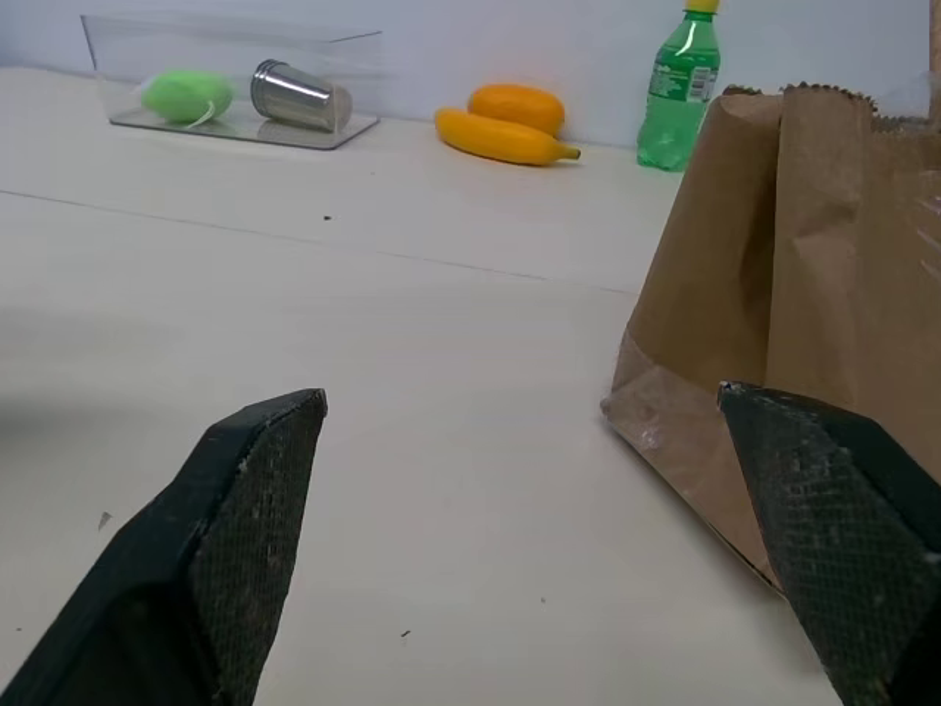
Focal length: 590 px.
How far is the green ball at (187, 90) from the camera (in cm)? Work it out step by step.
Real size ≈ 4.6 cm
Endpoints: (187, 71), (187, 122)
Apparent size = 122 - 71 = 51 px
Depth = focal length · real size / apparent size = 590 · 4.6 / 51 = 53.2 cm
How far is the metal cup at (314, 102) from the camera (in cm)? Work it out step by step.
Real size ≈ 10.1 cm
Endpoints: (251, 81), (350, 114)
Apparent size = √((350 - 251)² + (114 - 81)²) = 104 px
Depth = focal length · real size / apparent size = 590 · 10.1 / 104 = 57.3 cm
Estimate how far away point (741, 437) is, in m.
0.10
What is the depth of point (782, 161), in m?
0.14
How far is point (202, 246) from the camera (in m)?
0.35
